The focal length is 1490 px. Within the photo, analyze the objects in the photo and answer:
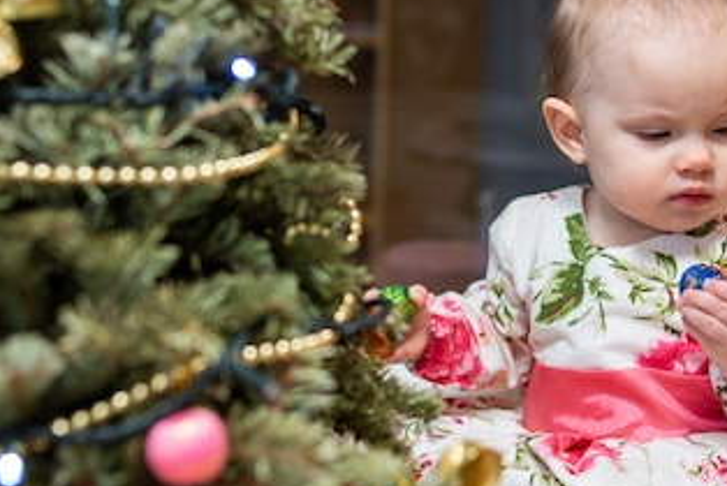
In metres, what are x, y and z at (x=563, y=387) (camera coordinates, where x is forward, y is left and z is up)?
(1.23, -0.16, -0.12)

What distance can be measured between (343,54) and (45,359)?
32 cm

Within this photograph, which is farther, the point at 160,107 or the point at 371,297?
the point at 371,297

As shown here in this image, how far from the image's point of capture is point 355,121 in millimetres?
3091

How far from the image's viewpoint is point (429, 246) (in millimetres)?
2808

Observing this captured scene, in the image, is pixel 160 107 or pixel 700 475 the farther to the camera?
pixel 700 475

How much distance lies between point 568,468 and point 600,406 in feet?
0.28

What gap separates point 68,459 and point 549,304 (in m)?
0.59

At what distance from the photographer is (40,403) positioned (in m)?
0.73

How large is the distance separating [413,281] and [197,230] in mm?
1783

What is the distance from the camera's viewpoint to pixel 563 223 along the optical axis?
1271mm

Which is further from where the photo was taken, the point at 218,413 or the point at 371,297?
the point at 371,297

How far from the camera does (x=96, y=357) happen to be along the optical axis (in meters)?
0.73

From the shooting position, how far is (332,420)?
0.95m

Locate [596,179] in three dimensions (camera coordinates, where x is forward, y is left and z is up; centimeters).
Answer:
(121, -19, 5)

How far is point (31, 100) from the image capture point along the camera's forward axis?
29.6 inches

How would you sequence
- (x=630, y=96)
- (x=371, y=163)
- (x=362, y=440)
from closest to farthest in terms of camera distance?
(x=362, y=440)
(x=630, y=96)
(x=371, y=163)

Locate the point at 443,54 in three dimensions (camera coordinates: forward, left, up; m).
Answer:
(3.28, -0.18, 0.42)

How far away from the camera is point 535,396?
1253 millimetres

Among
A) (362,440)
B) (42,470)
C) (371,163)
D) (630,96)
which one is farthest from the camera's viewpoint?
(371,163)

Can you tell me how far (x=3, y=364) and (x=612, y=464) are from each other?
0.59 meters

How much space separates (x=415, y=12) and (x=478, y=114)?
29 cm

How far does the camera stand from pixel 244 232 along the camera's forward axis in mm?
874
